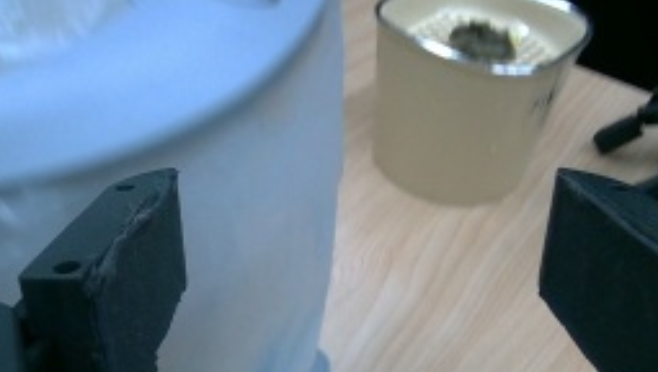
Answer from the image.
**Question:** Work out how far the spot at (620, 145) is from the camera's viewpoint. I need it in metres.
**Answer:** 0.516 m.

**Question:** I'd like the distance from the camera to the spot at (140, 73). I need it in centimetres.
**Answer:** 11.4 cm.

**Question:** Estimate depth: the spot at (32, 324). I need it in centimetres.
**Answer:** 6.9 cm.

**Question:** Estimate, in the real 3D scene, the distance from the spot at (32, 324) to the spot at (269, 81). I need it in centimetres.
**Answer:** 7.5 cm.

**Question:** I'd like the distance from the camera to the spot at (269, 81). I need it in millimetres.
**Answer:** 127 mm.

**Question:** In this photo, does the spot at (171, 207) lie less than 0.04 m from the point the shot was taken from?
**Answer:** No.

